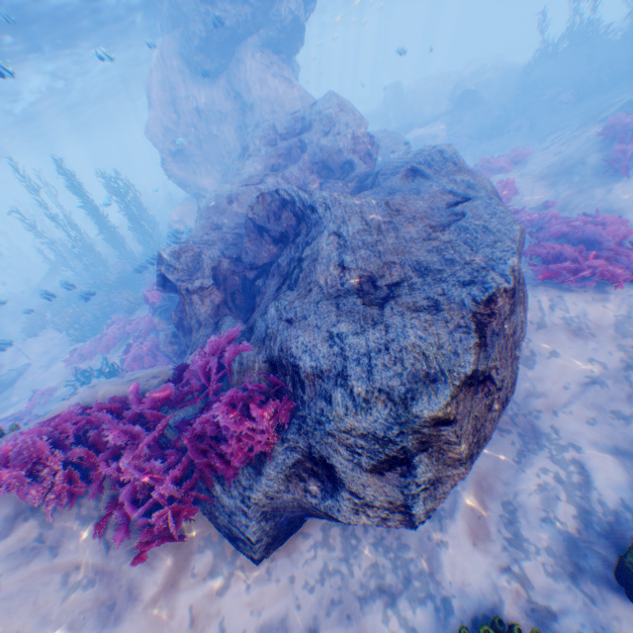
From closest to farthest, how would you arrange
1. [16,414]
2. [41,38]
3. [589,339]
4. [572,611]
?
[572,611], [589,339], [16,414], [41,38]

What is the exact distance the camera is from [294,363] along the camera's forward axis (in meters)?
4.23

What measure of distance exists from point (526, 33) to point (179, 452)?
99.4m

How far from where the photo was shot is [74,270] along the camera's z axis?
69.8ft

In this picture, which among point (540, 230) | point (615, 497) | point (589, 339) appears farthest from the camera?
point (540, 230)

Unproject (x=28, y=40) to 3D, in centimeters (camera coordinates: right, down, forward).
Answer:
(-1443, -1383, 1584)

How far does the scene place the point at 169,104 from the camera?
17.9 m

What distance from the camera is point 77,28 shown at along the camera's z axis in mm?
16797

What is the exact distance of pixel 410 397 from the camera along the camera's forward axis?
335 cm

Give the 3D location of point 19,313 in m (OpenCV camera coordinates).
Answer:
(-23.56, -0.27, 25.09)

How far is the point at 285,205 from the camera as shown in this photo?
23.4 ft

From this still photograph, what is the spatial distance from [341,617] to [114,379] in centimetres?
503

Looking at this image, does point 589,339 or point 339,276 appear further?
point 589,339

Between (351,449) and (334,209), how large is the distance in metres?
4.19

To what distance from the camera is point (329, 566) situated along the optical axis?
4.03 m

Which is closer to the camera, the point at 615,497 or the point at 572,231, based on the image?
the point at 615,497

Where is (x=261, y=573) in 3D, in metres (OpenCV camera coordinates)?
(-0.68, 3.19, 3.93)

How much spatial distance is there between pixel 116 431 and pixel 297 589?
304 cm

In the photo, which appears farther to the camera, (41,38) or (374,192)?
(41,38)

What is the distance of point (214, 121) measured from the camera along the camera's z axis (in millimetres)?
17719

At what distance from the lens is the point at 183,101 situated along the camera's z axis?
17.8m

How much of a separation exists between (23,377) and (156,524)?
17058mm

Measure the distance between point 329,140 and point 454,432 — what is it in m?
10.8
